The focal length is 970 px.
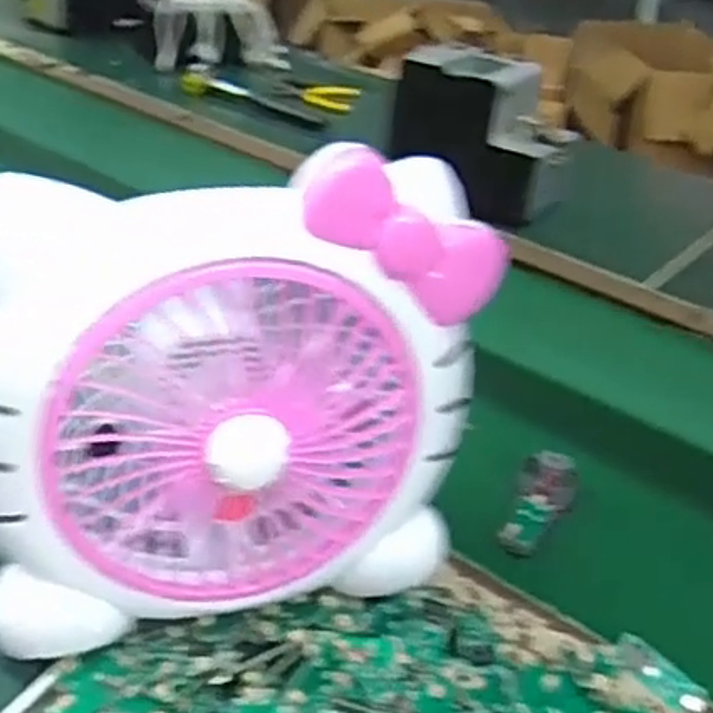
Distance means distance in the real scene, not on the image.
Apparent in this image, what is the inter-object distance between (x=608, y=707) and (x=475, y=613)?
0.088 m

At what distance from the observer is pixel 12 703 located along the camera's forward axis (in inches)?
19.43

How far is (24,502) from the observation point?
456 mm

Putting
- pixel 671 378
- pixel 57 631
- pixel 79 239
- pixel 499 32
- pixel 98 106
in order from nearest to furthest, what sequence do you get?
pixel 79 239, pixel 57 631, pixel 671 378, pixel 98 106, pixel 499 32

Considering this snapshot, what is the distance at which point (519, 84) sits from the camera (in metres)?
1.039

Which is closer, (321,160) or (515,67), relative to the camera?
(321,160)

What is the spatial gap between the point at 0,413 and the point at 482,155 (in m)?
0.737

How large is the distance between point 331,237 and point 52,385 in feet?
0.465

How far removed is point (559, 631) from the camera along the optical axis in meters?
0.567

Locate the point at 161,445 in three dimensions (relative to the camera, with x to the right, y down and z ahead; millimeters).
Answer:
(-95, 43, 477)

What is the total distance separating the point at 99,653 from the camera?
0.519 metres

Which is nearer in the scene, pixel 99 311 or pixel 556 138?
pixel 99 311

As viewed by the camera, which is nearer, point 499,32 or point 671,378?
point 671,378

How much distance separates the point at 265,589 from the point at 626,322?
59.9 centimetres

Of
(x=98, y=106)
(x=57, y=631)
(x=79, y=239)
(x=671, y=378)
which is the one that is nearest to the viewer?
(x=79, y=239)

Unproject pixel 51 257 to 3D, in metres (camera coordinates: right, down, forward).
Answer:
(-0.133, -0.043, 0.420)

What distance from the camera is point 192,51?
4.567ft

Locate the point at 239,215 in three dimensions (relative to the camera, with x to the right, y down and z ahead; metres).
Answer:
(-0.054, -0.064, 0.439)

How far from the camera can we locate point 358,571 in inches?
21.21

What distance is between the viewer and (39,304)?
42.3 centimetres

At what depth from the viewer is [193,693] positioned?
1.635 feet

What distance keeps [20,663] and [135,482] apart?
0.117 m

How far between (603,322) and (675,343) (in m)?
0.075
